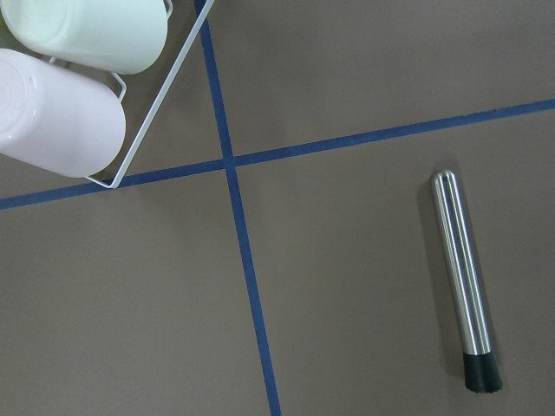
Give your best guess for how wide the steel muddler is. 29 millimetres
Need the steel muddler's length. 209 millimetres
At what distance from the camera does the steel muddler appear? 383 millimetres
